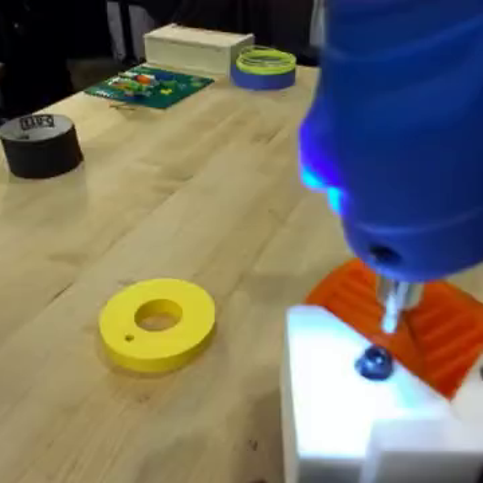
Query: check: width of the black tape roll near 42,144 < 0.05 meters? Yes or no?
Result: No
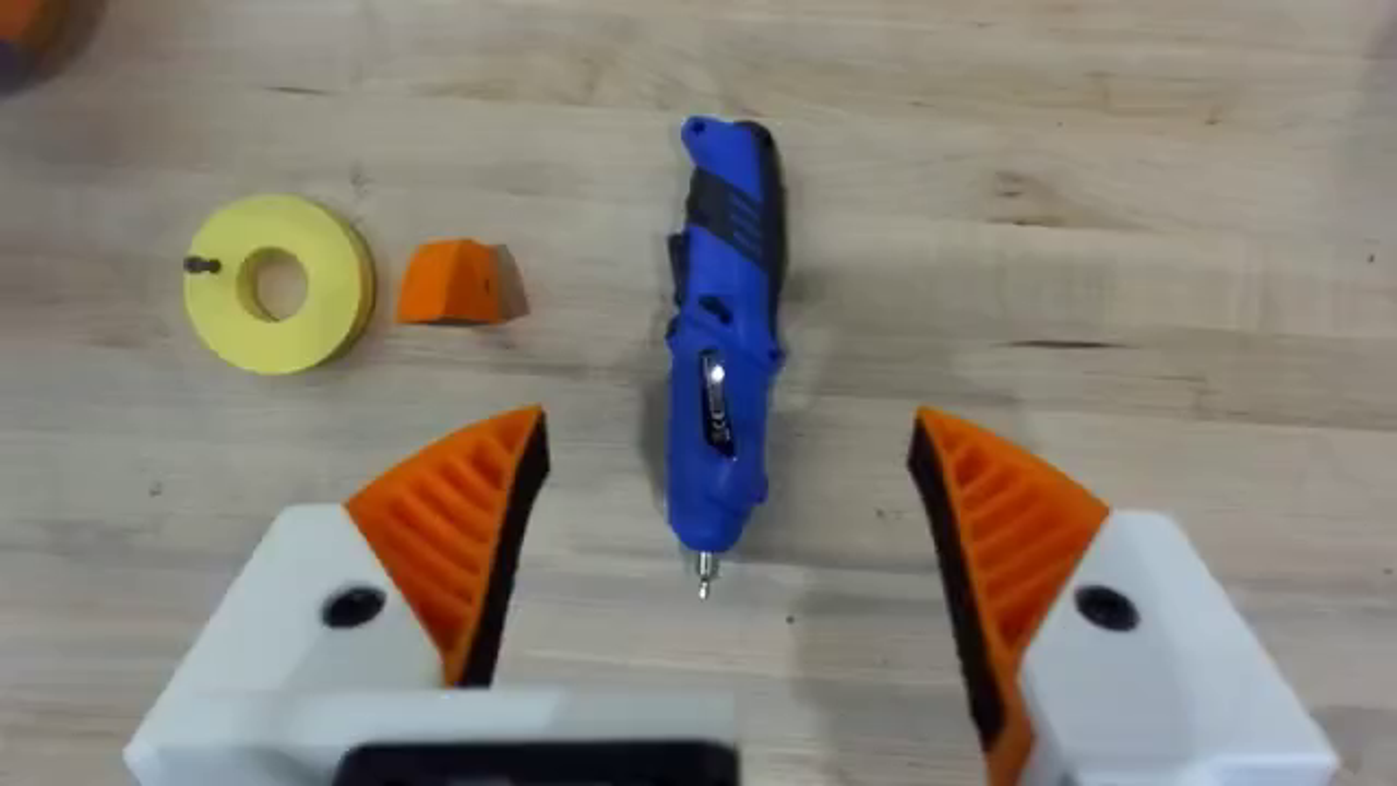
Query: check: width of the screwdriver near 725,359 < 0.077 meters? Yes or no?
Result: Yes
